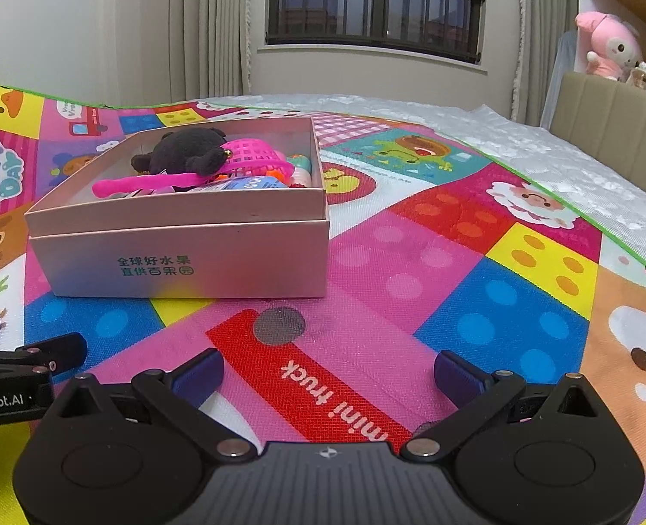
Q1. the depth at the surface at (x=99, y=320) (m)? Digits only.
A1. 0.163

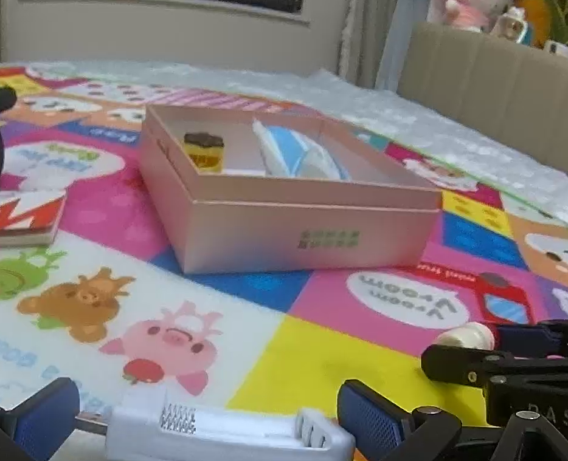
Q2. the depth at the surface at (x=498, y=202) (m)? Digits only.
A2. 0.604

